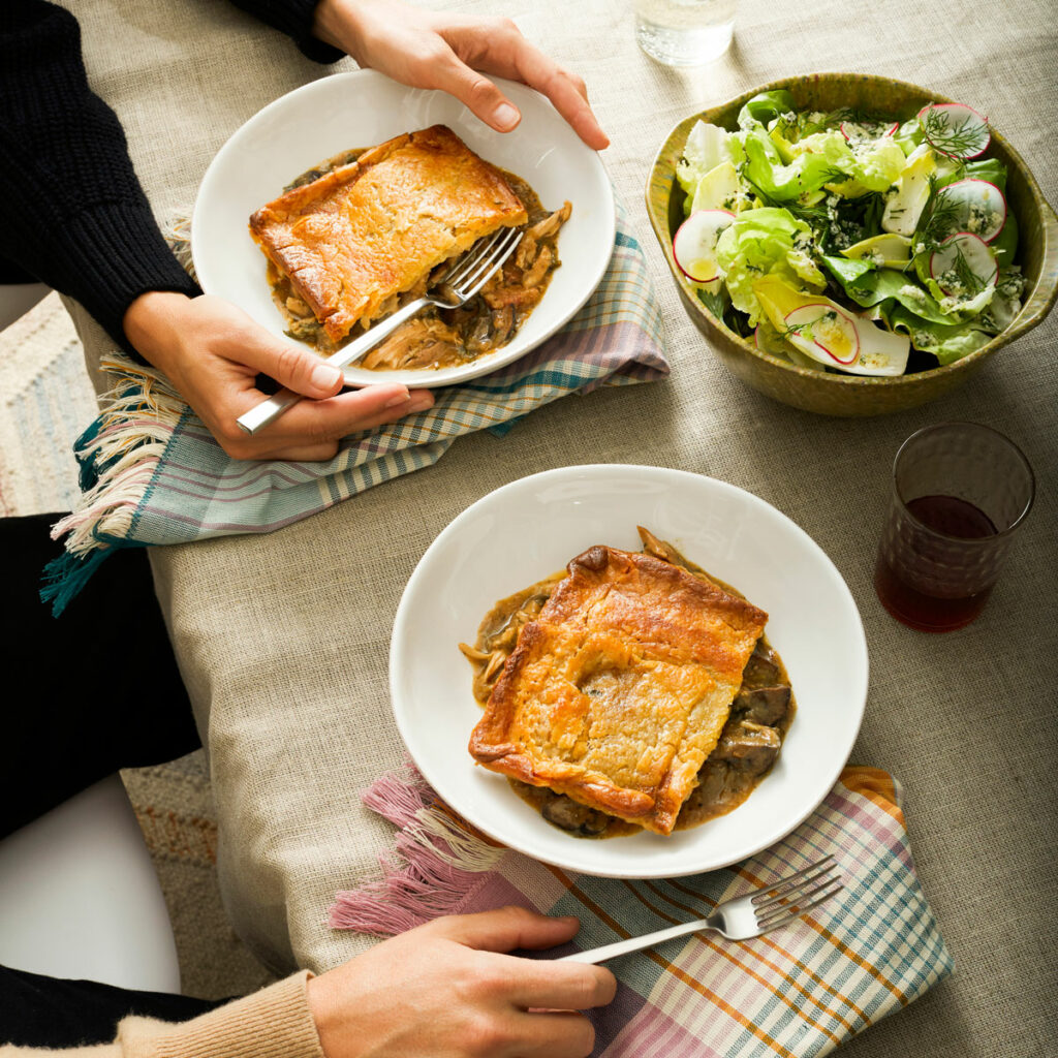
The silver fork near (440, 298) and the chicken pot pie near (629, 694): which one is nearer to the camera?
The chicken pot pie
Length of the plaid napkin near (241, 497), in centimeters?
34.9 cm
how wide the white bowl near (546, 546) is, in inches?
9.2 in
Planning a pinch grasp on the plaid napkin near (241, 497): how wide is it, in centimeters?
17.7 cm
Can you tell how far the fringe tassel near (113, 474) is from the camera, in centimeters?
82.8 cm
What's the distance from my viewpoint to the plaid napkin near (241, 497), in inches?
32.4 in
